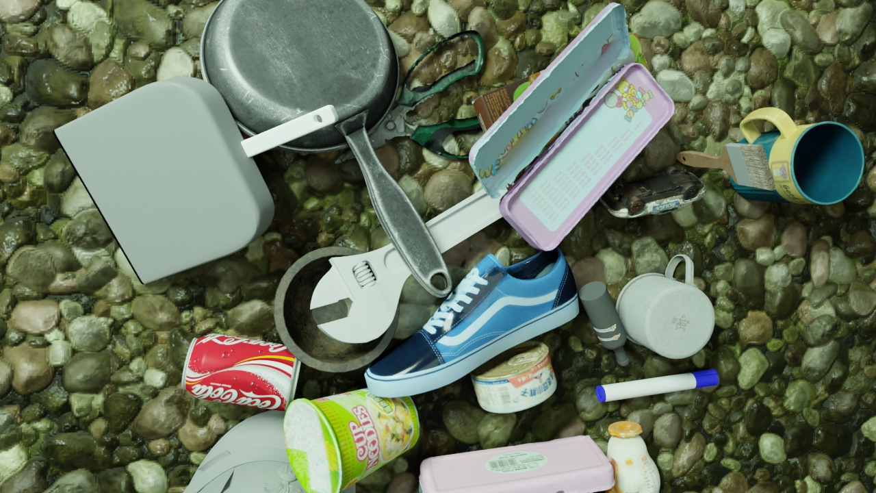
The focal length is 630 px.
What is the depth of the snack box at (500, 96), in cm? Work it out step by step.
Endpoints: (478, 112), (642, 49)
Real size ≈ 18.3 cm
Apparent size = √((642 − 478)² + (112 − 49)²) = 176 px
Distance from the camera = focal length × real size ÷ apparent size = 630 × 18.3 ÷ 176 = 65.5 cm
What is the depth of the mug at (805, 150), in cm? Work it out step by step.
Endpoints: (730, 177), (861, 177)
Real size ≈ 14.0 cm
Apparent size = 861 − 730 = 131 px
Distance from the camera = focal length × real size ÷ apparent size = 630 × 14.0 ÷ 131 = 67.3 cm
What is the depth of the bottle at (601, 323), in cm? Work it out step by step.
Endpoints: (588, 282), (625, 366)
Real size ≈ 10.0 cm
Apparent size = √((625 − 588)² + (366 − 282)²) = 92 px
Distance from the camera = focal length × real size ÷ apparent size = 630 × 10.0 ÷ 92 = 68.5 cm
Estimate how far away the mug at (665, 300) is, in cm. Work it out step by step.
Endpoints: (648, 272), (687, 357)
Real size ≈ 10.2 cm
Apparent size = √((687 − 648)² + (357 − 272)²) = 94 px
Distance from the camera = focal length × real size ÷ apparent size = 630 × 10.2 ÷ 94 = 68.4 cm
